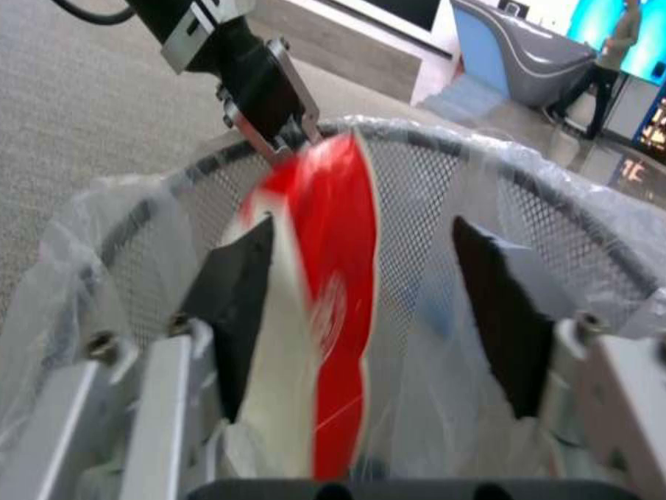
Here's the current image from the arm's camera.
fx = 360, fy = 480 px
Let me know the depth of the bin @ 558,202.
18.5 cm
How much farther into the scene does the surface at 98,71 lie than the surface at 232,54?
102.3 cm
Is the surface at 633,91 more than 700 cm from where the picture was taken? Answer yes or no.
no
